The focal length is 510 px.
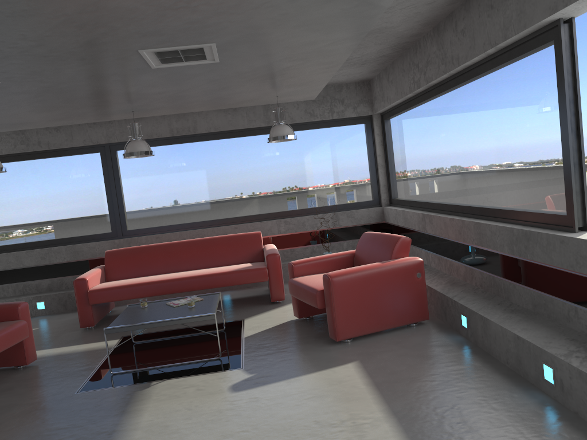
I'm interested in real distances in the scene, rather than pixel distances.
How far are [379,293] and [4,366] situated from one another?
12.5ft

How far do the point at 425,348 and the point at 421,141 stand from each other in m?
3.18

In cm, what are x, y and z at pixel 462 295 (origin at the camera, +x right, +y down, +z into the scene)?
(160, 72, 480)

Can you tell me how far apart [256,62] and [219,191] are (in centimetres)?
385

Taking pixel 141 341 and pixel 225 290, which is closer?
pixel 141 341

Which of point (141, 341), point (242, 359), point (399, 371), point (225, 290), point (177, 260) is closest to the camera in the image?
point (399, 371)

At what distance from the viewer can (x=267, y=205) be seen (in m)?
8.24

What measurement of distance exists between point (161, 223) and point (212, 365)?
3.97 meters

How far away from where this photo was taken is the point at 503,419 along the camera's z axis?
3.05m

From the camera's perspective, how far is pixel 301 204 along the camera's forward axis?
27.2ft

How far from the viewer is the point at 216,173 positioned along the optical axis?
26.7ft

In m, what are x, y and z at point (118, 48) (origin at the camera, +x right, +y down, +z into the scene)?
(-1.24, -1.22, 3.61)

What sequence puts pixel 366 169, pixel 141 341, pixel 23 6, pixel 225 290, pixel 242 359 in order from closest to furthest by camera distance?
pixel 23 6, pixel 242 359, pixel 141 341, pixel 225 290, pixel 366 169

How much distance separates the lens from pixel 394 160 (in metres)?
7.96

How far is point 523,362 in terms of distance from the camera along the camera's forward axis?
141 inches

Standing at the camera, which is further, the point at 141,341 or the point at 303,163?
the point at 303,163

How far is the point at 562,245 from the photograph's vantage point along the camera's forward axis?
360 centimetres

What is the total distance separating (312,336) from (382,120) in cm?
430

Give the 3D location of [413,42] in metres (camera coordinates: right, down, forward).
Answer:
(1.40, -2.06, 5.91)

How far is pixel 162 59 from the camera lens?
4183 millimetres

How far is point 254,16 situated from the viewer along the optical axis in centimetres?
327

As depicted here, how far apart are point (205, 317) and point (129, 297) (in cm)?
205
